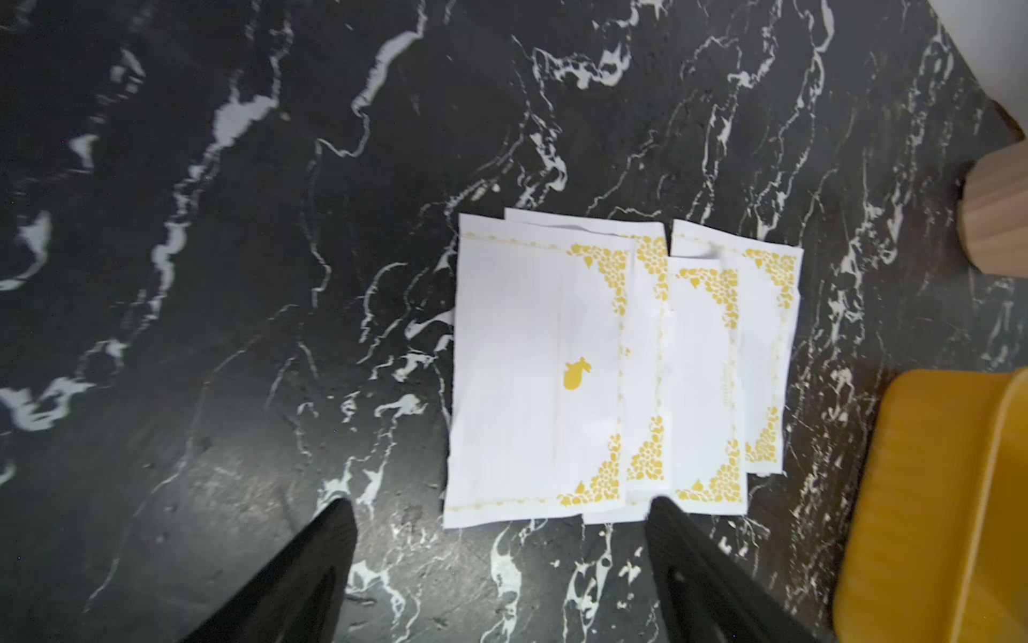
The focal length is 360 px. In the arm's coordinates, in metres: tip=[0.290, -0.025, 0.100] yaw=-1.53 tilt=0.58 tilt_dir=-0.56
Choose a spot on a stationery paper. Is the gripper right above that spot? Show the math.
Stationery paper: pixel (544, 304)
Where the gripper would land: (441, 423)
Gap right in the picture ≈ 0.052 m
Gap up in the picture ≈ 0.055 m
Picture right, in the arm's axes = (cos(yaw), sin(yaw)) = (cos(-1.53), sin(-1.53)) = (0.041, -0.999)
Picture up, in the arm's axes = (-sin(yaw), cos(yaw)) = (0.999, 0.041)
Move = gap right · picture right + gap up · picture up = 0.052 · (0.041, -0.999) + 0.055 · (0.999, 0.041) = (0.057, -0.050) m
Goal = tip + move = (0.290, -0.025) + (0.057, -0.050) = (0.347, -0.075) m
Length of the move = √(0.057² + (-0.050)²) = 0.076 m
Lined up (within 0.02 m)? 0.076 ≥ 0.02, so no
